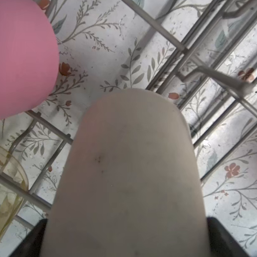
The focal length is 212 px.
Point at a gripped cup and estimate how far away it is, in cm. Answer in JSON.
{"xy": [128, 182], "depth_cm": 7.6}
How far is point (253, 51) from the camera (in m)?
0.17
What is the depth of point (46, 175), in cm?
23.1
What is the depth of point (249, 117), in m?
0.19
